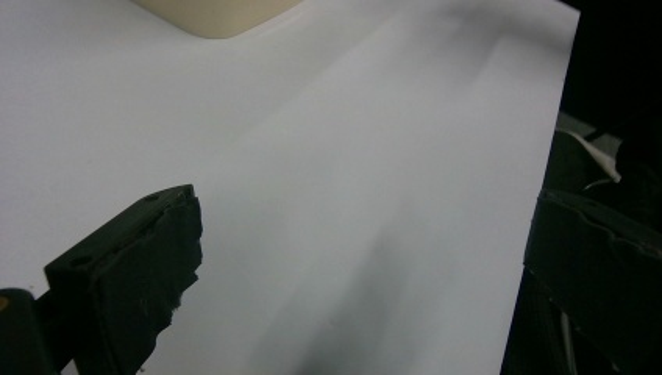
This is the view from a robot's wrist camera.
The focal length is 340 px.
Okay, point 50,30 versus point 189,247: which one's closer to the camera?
point 189,247
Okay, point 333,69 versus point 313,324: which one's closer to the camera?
point 313,324
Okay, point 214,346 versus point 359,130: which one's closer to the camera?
point 214,346
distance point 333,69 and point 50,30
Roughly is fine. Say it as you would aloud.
nineteen centimetres
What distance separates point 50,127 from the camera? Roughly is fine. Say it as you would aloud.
seventeen centimetres
